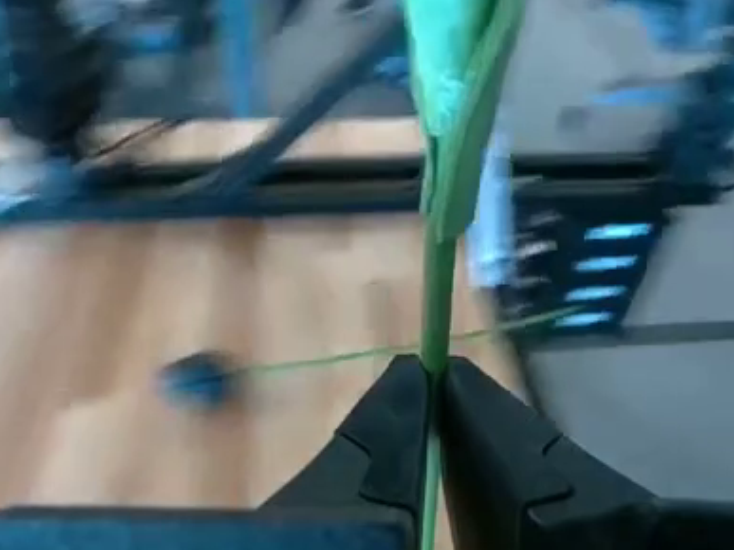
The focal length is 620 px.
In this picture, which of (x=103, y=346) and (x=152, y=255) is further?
(x=152, y=255)

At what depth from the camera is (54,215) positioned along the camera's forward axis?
22.06 inches

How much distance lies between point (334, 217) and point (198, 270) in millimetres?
139

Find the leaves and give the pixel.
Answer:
[459,31]

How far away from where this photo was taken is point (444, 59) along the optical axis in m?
0.09

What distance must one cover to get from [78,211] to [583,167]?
0.48 metres

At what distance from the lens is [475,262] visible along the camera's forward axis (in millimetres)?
548

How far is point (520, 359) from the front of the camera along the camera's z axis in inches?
18.39

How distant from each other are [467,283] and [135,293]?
277 millimetres

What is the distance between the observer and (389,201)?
590 millimetres

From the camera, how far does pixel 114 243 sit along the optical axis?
54.9 centimetres

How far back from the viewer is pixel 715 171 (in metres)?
0.58

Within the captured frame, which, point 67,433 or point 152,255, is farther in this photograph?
point 152,255

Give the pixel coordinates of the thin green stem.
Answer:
[433,401]

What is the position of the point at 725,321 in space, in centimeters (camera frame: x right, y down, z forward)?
(100.1, 13.0, 168.8)

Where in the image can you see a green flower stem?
(435, 296)

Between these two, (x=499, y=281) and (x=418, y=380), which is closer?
(x=418, y=380)

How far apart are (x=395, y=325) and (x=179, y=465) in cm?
19.1

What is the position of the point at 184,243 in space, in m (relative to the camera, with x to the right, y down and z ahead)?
(-0.163, -0.028, 0.552)

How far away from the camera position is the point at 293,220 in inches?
22.93
